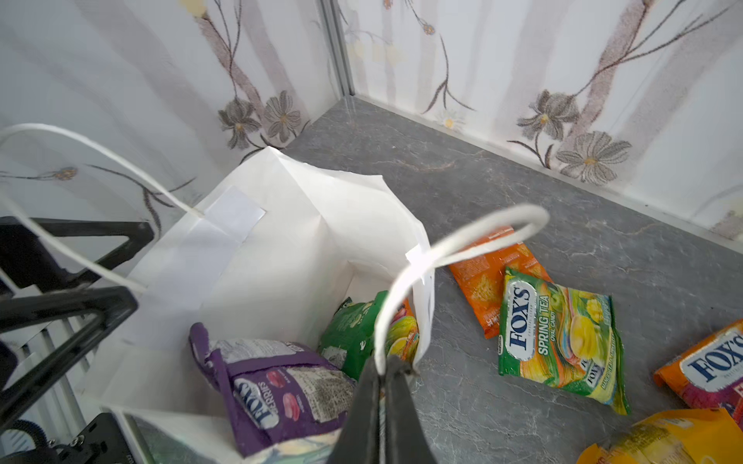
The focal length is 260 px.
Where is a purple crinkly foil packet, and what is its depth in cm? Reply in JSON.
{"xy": [249, 368], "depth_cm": 18.8}
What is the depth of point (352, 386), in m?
0.223
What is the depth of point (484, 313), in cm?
37.8
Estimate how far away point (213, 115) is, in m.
0.522
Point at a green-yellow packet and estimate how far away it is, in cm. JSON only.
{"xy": [561, 348], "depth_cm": 32.5}
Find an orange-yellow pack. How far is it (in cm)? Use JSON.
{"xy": [478, 273], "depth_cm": 39.6}
